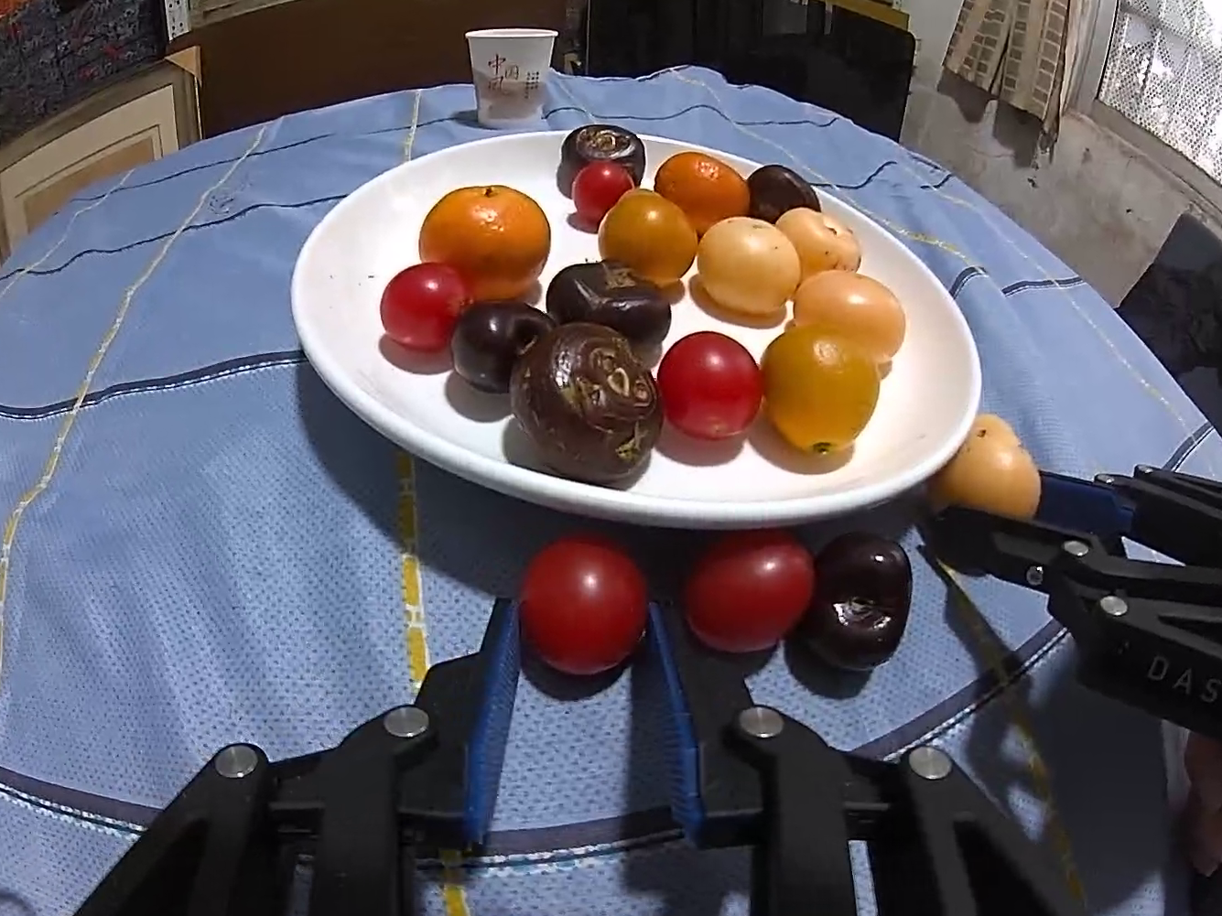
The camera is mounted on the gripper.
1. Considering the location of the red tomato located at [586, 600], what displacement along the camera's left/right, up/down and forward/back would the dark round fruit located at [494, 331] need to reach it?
right: 24 mm, down: 65 mm, back: 36 mm
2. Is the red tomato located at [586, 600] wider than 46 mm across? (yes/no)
no
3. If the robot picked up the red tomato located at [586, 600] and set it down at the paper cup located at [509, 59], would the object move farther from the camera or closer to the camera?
farther
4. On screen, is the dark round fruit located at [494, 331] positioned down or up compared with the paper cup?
down
